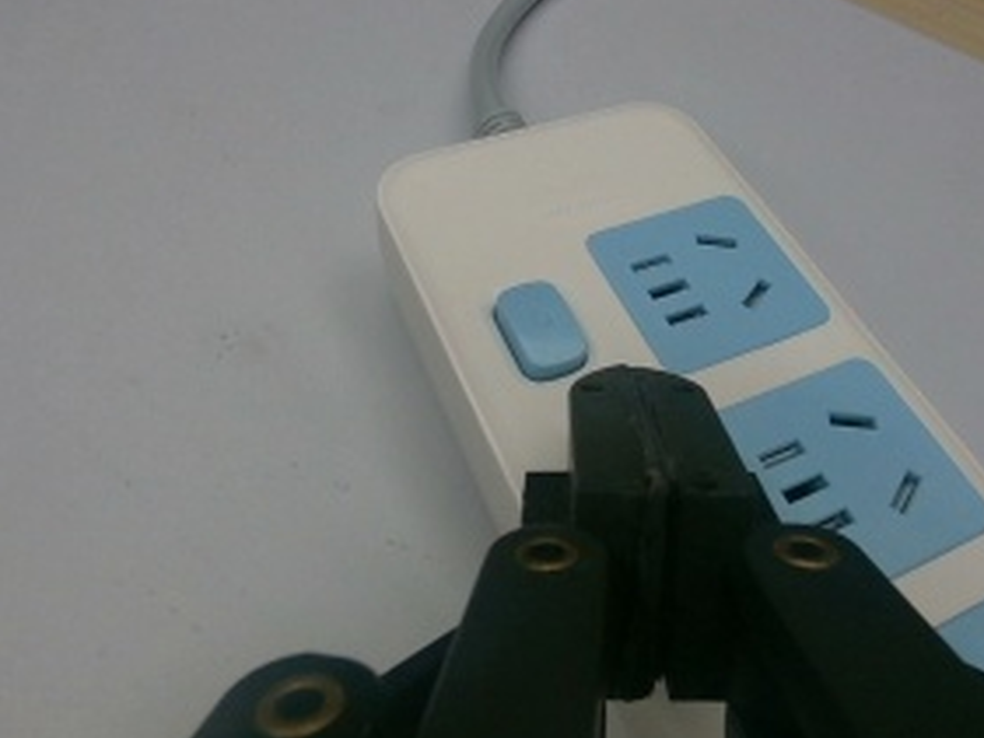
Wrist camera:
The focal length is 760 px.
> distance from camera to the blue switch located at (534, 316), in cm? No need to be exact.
12 cm.
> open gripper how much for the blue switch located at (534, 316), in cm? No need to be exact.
1 cm.
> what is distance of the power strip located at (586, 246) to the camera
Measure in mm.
137 mm.
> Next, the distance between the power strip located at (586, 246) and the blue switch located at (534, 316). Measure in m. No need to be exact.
0.02 m.
